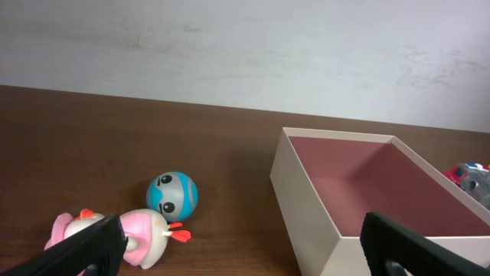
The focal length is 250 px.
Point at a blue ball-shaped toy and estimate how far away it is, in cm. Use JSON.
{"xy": [172, 198], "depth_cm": 26.9}
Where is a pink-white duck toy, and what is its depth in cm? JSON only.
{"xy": [147, 227], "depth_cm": 23.3}
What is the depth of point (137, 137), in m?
0.449
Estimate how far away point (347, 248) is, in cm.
21.8
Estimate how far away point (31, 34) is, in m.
0.503
